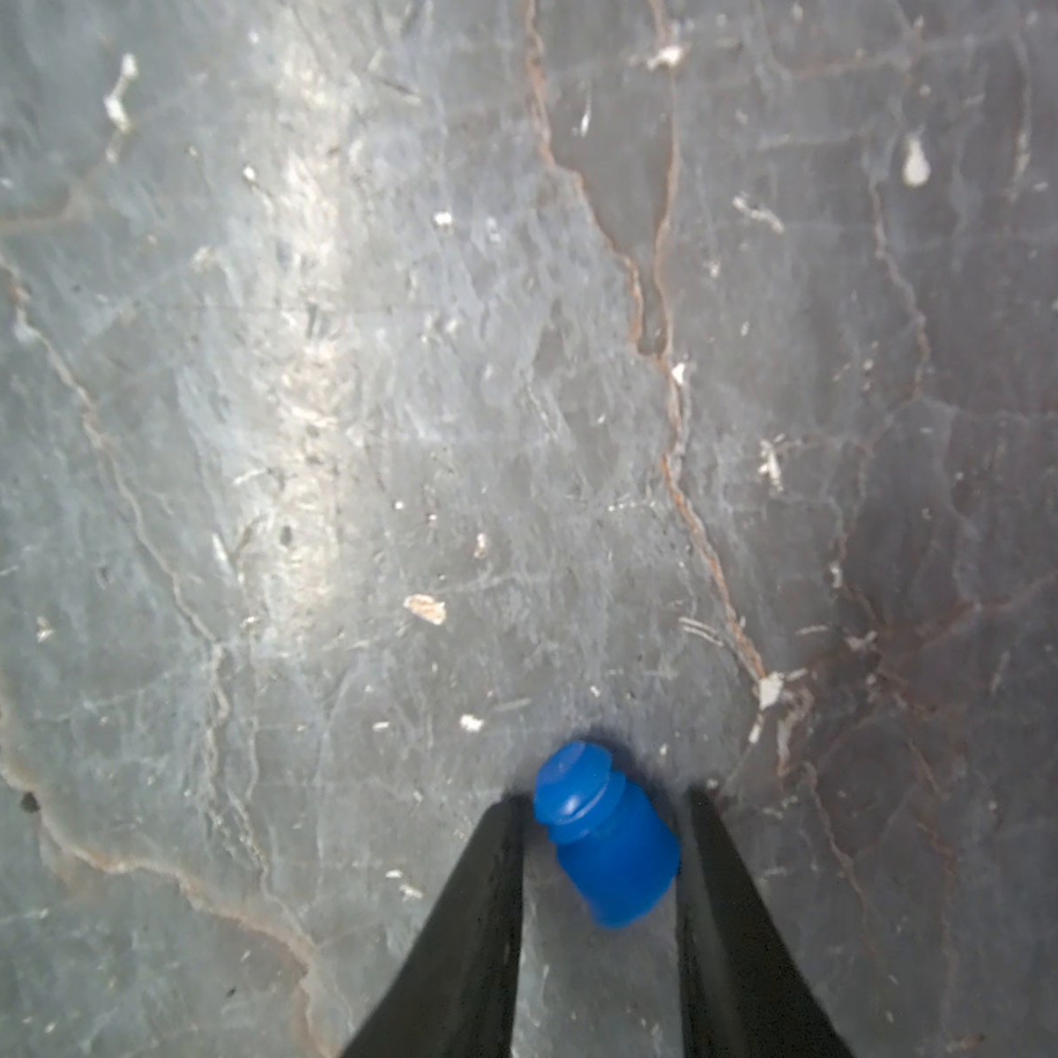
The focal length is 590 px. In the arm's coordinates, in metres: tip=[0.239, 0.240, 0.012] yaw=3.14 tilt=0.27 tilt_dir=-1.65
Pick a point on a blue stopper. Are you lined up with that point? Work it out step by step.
Blue stopper: pixel (607, 837)
Going straight down, the gripper lands at: (591, 850)
Gap right in the image ≈ 0.002 m
Gap up in the image ≈ 0.007 m
Image right, in the arm's axes = (cos(yaw), sin(yaw)) = (cos(3.14), sin(3.14)) = (-1.000, 0.002)
Image up, in the arm's axes = (-sin(yaw), cos(yaw)) = (-0.002, -1.000)
Move = gap right · image right + gap up · image up = 0.002 · (-1.000, 0.002) + 0.007 · (-0.002, -1.000) = (-0.002, -0.007) m
Goal = tip + move = (0.239, 0.240) + (-0.002, -0.007) = (0.237, 0.233) m
Length of the move = √((-0.002)² + (-0.007)²) = 0.007 m
Lined up (within 0.02 m)? 0.007 < 0.02, so yes
